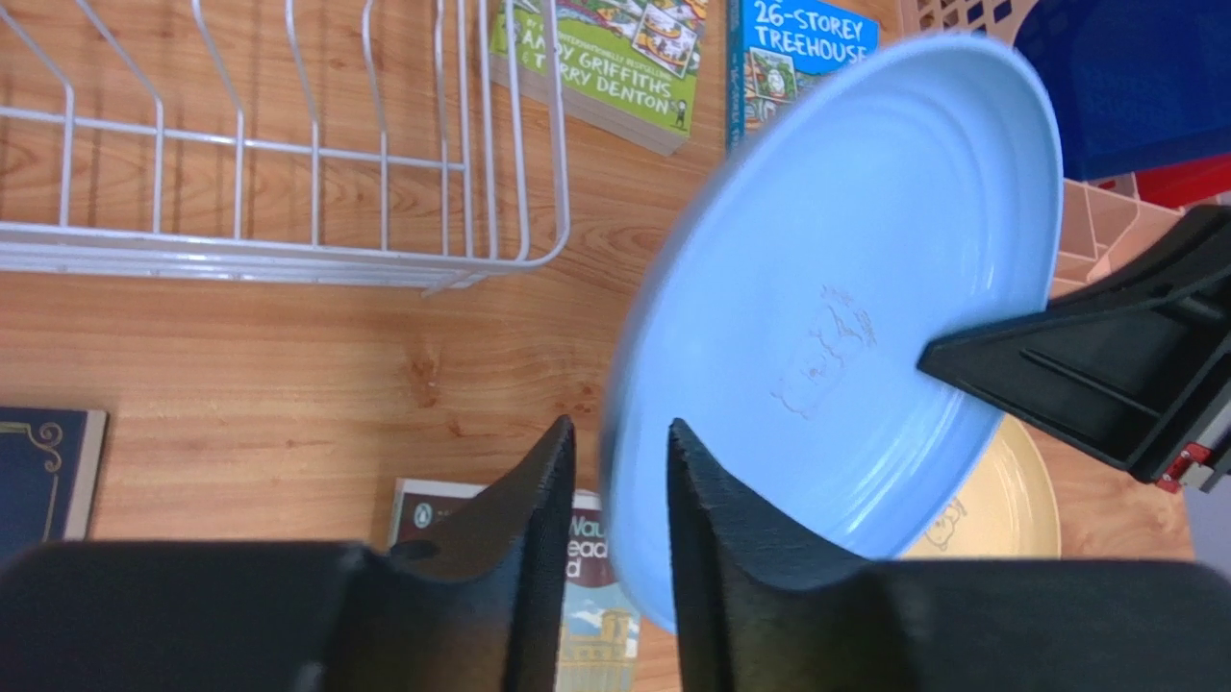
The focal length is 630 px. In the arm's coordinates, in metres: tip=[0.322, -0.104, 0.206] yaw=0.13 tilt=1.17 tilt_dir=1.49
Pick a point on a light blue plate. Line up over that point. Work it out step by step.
Light blue plate: at (867, 288)
Where the gripper would land: (621, 431)
Gap right in the picture ≈ 0.103 m
Gap up in the picture ≈ 0.058 m
Picture right, in the arm's axes = (cos(yaw), sin(yaw)) = (cos(0.13), sin(0.13)) = (0.992, 0.130)
Picture up, in the arm's axes = (-sin(yaw), cos(yaw)) = (-0.130, 0.992)
Move = gap right × picture right + gap up × picture up = 0.103 × (0.992, 0.130) + 0.058 × (-0.130, 0.992) = (0.095, 0.071) m
Goal = tip + move = (0.322, -0.104) + (0.095, 0.071) = (0.417, -0.033) m
Length of the move = √(0.095² + 0.071²) = 0.119 m
Lined up before moving (within 0.02 m)? 0.119 ≥ 0.02, so no
